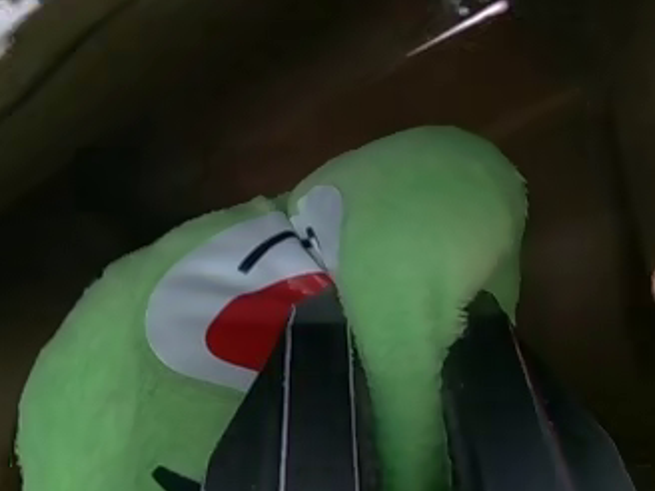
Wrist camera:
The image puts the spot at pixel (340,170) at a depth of 11 centimeters.
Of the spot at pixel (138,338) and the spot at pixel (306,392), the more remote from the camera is the spot at pixel (138,338).
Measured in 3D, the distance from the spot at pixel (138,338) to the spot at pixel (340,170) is 4 centimeters.
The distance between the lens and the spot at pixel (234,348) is 10 centimeters.
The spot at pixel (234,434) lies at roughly 7 centimeters from the camera.
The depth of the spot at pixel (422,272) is 9 centimeters.
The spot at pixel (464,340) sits 8 centimeters from the camera.
